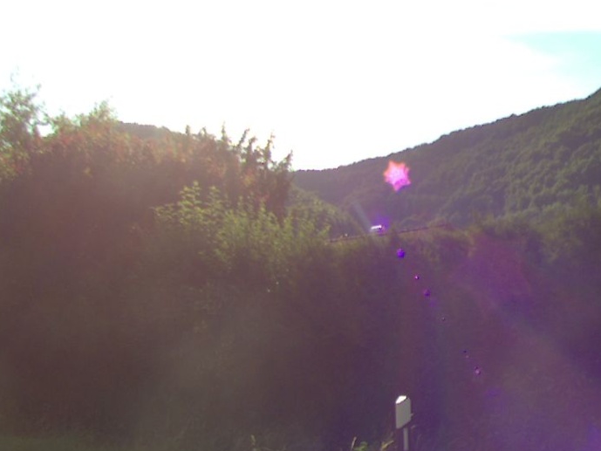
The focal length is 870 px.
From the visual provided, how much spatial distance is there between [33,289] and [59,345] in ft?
5.37

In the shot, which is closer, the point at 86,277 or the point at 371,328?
the point at 371,328

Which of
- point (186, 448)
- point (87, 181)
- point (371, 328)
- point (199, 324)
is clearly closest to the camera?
point (371, 328)

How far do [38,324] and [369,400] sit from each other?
365 inches

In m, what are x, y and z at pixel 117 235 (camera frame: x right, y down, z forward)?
(-3.85, 0.27, 19.78)

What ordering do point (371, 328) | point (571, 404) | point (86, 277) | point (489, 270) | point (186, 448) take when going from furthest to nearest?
point (86, 277), point (186, 448), point (371, 328), point (489, 270), point (571, 404)

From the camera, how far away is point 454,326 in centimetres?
1131

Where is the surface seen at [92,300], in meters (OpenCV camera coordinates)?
(-4.20, 1.54, 18.83)

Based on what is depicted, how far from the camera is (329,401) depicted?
13632 millimetres

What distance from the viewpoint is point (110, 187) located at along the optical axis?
1961 centimetres

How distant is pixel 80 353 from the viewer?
61.7ft

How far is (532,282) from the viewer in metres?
10.3

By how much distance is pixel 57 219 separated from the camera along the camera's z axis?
1983 cm

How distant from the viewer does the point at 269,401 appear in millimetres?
14983

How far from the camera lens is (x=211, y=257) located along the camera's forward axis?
51.5 ft

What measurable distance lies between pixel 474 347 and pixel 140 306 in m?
7.45

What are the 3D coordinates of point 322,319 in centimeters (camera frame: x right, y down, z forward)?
(35, 139, 1332)

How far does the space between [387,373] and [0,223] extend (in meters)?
10.9

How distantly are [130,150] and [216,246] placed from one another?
7.23 metres

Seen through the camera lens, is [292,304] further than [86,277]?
No

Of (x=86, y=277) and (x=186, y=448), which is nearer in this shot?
(x=186, y=448)

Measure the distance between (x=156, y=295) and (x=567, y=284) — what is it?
8.29 meters

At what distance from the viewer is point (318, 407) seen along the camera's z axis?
546 inches
